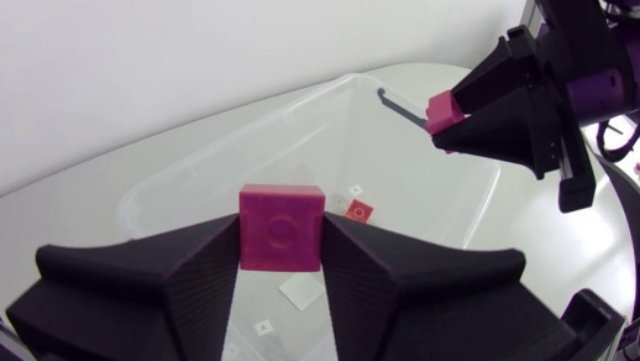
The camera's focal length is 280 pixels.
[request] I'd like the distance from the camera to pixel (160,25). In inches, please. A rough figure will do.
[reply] About 13 inches
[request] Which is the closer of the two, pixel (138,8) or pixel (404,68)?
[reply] Pixel (138,8)
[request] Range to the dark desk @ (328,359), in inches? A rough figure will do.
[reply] Not in view
